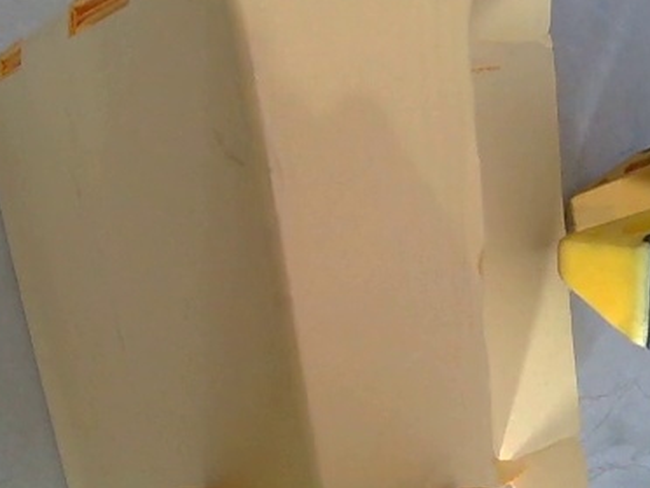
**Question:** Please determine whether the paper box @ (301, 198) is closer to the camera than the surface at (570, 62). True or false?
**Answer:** true

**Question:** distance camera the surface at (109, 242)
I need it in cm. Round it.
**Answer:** 10

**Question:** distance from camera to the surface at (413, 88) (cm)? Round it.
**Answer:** 8

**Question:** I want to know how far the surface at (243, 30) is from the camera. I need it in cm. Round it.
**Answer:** 6

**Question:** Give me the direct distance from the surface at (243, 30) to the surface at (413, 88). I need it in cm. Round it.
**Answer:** 2

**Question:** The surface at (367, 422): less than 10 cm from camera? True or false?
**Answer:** true

